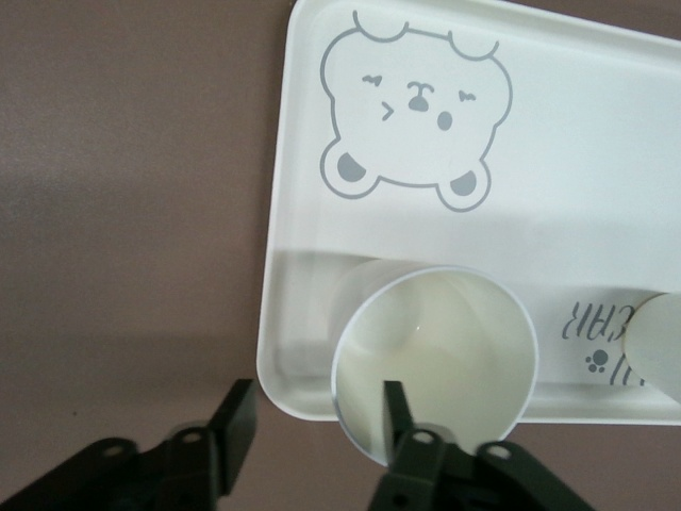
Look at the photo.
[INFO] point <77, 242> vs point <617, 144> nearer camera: Point <77, 242>.
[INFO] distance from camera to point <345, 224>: 0.212 m.
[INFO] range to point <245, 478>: 0.227 m.
